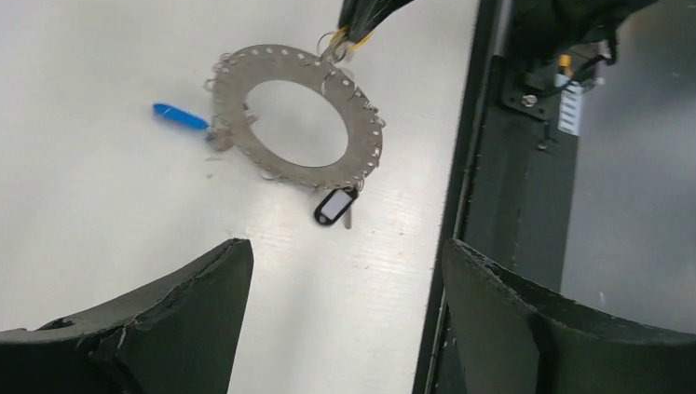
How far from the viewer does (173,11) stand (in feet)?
1.251

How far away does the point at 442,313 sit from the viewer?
16.04 inches

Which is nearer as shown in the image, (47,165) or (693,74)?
(47,165)

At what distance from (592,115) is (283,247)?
41.2 centimetres

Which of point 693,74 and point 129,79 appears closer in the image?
point 129,79

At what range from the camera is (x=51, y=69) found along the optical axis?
34.7cm

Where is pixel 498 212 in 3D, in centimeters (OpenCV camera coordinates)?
(16.5, 1.7, 44.1)

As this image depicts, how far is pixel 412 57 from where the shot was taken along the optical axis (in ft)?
1.449

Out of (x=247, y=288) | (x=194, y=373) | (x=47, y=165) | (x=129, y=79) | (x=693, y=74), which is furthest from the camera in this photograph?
(x=693, y=74)

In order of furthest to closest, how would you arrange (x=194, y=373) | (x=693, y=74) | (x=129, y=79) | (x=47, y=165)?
(x=693, y=74)
(x=129, y=79)
(x=47, y=165)
(x=194, y=373)

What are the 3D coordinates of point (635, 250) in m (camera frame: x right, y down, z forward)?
(0.351, 0.065, 0.486)

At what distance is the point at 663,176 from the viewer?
1.693ft

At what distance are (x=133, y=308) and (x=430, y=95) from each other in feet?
1.327

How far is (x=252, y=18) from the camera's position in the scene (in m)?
0.401

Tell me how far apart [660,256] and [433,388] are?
340mm

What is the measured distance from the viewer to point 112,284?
0.335 m

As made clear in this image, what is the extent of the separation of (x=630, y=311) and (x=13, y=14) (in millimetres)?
698

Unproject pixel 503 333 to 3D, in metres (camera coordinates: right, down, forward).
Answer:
(0.034, 0.030, 0.089)

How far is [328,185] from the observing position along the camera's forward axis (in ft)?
1.236

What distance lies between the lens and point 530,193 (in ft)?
1.494

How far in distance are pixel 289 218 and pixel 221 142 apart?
0.094m

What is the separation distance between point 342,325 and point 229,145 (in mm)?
198

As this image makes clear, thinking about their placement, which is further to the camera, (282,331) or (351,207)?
(351,207)
